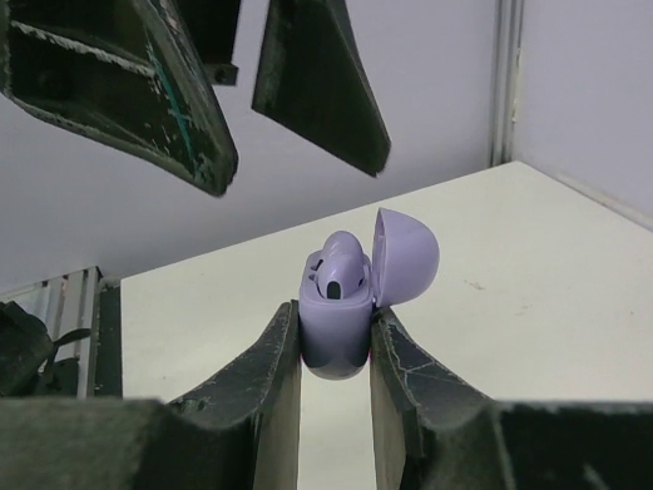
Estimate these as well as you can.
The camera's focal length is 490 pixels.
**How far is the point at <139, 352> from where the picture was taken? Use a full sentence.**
The depth of the point at <139, 352> is 591 mm.

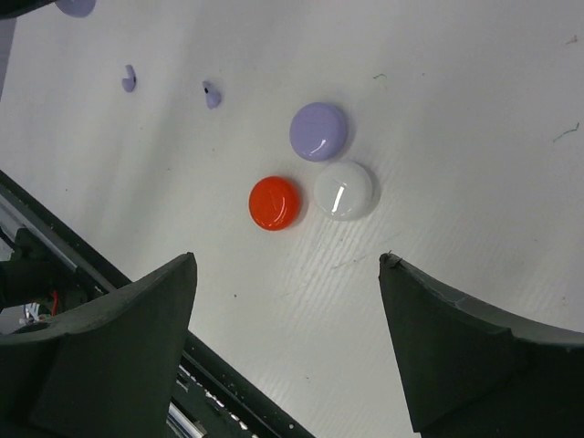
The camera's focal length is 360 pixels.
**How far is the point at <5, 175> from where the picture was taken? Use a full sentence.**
The depth of the point at <5, 175> is 585 mm.

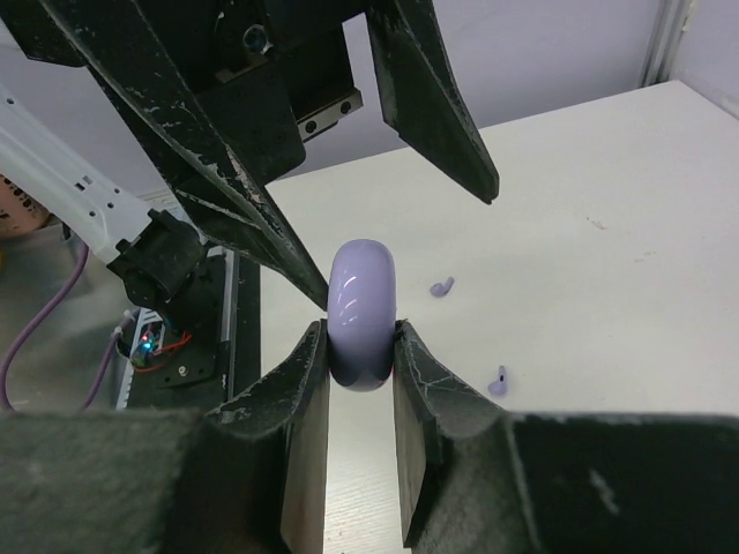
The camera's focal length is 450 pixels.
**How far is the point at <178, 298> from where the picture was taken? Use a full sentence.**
The depth of the point at <178, 298> is 505 mm.

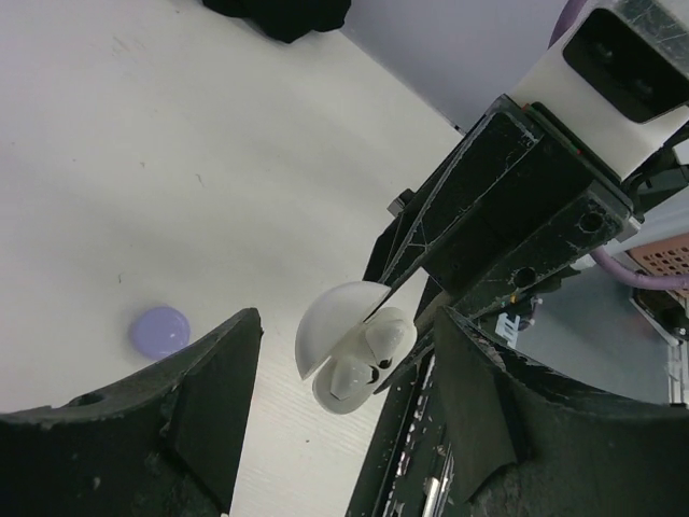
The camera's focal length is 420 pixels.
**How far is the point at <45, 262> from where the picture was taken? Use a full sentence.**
The depth of the point at <45, 262> is 363 mm.

